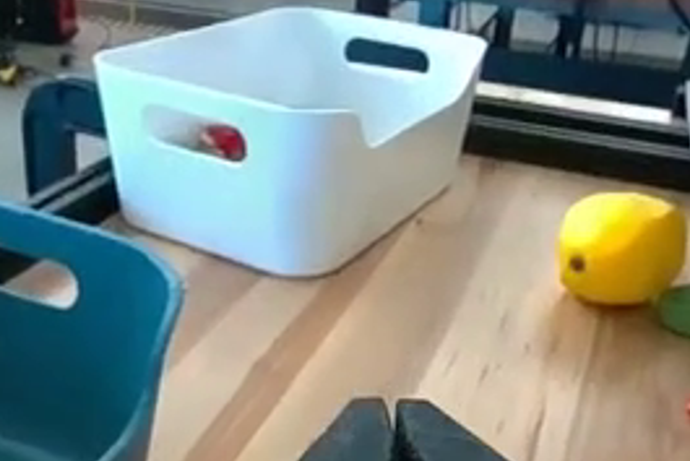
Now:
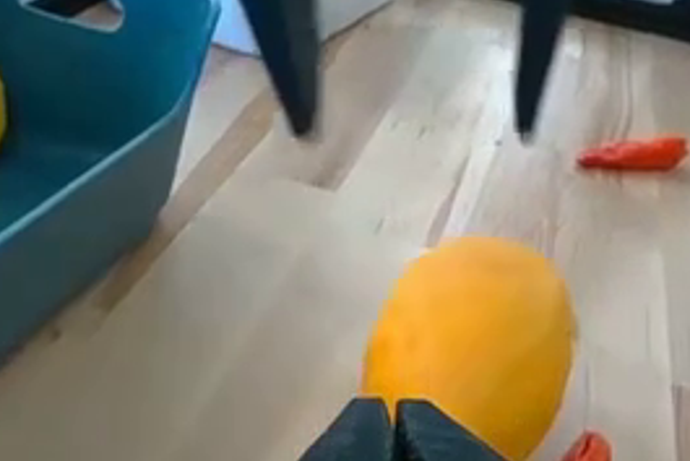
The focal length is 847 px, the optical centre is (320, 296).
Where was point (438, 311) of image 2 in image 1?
out of view
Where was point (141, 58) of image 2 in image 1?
[102, 343]
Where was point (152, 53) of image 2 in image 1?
[113, 337]
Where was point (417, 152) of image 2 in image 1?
[477, 408]
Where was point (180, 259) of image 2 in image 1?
out of view
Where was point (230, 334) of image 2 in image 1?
out of view
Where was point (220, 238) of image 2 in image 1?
out of view
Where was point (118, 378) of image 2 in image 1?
out of view
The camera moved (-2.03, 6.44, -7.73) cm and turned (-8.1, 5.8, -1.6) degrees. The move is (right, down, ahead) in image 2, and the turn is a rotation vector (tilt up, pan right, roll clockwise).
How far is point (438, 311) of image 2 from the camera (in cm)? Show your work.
Same point in image 1: out of view, so can't triangulate
Depth: about 21.0 cm
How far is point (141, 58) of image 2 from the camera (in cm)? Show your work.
Same point in image 1: (102, 343)
Lens distortion: small
With the camera's turn undone = (102, 343) rotated by (8.1, -5.8, 1.6) degrees = (7, 215)
Disparity in y = 215 - 58 = 157 px
Pixels from centre = 215 - 296 = -81 px
Depth = (focal length * move down - pixels from centre * move ahead) / disparity = (847 * 6.44 - (-81) * (-7.73)) / 157 = (5454.68 - 626.13) / 157 = 4828.55 / 157 = 30.8 cm
